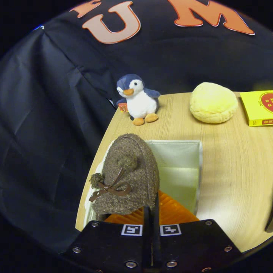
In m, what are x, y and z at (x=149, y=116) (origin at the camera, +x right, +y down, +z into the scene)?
(0.049, -0.091, 0.475)

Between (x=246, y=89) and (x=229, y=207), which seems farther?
(x=246, y=89)

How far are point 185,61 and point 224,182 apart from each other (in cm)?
57.7

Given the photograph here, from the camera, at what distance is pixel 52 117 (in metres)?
0.627

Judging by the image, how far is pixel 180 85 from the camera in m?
0.582

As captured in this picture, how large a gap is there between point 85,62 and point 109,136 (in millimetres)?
600

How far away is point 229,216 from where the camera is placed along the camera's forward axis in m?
0.182

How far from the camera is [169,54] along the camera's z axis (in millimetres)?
444

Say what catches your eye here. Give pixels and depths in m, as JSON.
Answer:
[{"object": "table", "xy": [247, 163], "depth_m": 0.239}, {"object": "fuzzy brown shoe", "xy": [127, 174], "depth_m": 0.125}, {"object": "open storage box", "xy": [182, 159], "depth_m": 0.269}]

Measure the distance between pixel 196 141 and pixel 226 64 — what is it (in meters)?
0.502

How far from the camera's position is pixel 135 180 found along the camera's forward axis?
11.8 centimetres

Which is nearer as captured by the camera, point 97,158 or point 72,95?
point 97,158

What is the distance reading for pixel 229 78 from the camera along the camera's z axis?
401mm

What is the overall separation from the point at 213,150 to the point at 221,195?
0.156m

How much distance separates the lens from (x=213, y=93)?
30.0 centimetres

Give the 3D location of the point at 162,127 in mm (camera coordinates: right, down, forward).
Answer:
(97, -37, 458)

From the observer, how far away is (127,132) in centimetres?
52.4

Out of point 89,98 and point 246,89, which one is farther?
point 89,98
